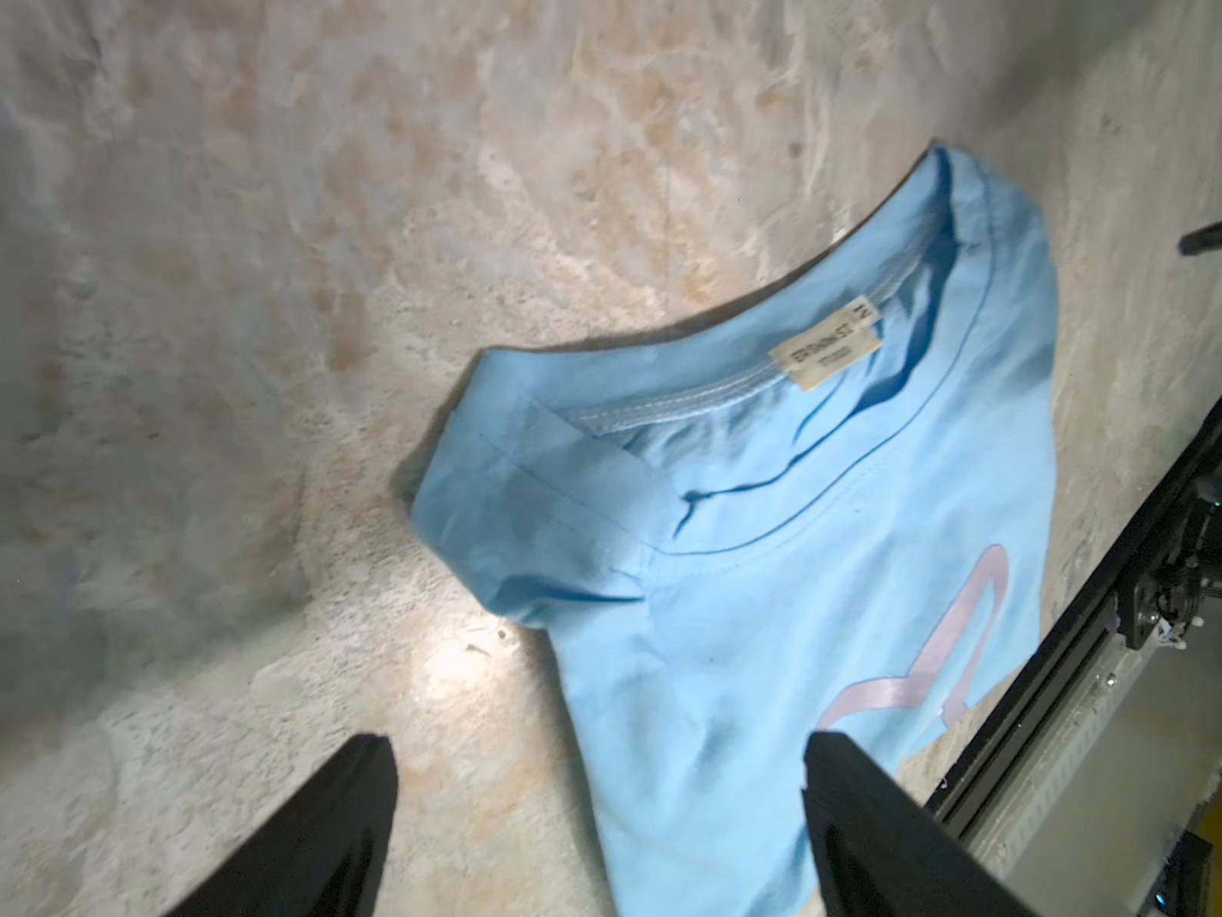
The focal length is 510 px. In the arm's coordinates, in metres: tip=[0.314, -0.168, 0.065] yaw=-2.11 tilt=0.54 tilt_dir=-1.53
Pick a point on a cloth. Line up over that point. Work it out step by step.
Cloth: at (767, 552)
Going straight down, the gripper lands at: (511, 618)
Error right in the image: about 0.082 m
Error up in the image: about 0.009 m
Image right, in the arm's axes = (cos(yaw), sin(yaw)) = (cos(-2.11), sin(-2.11)) = (-0.513, -0.858)
Image up, in the arm's axes = (-sin(yaw), cos(yaw)) = (0.858, -0.513)
Move = error right * image right + error up * image up = 0.082 * (-0.513, -0.858) + 0.009 * (0.858, -0.513) = (-0.034, -0.075) m
New position = tip + move = (0.314, -0.168) + (-0.034, -0.075) = (0.280, -0.243) m
Distance to move = sqrt((-0.034)^2 + (-0.075)^2) = 0.082 m
Lined up already (within 0.02 m)? 0.082 >= 0.02, so no
